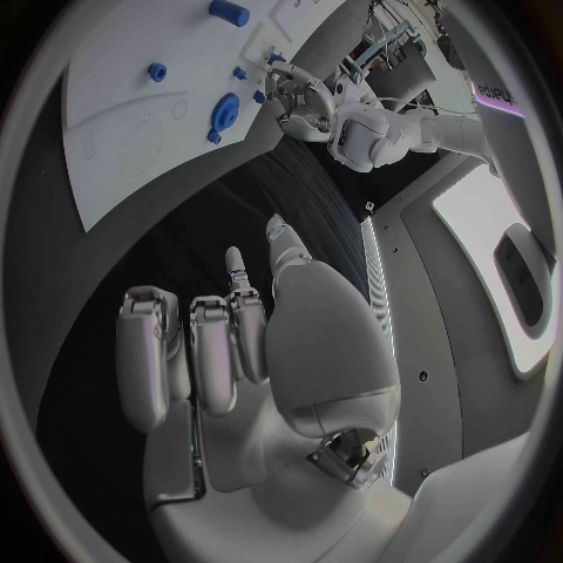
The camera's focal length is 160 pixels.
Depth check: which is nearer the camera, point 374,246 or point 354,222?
Point 374,246 is the nearer one.
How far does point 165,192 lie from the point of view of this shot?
Depth: 232 millimeters.
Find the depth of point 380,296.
Estimated at 1607 millimeters.
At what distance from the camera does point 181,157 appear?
It's about 198 millimeters away.
